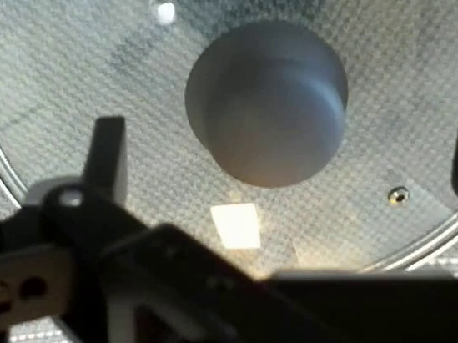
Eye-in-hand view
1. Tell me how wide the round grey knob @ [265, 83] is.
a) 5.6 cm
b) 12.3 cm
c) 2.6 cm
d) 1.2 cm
a
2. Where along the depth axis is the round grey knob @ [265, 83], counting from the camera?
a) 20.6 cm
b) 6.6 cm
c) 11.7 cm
a
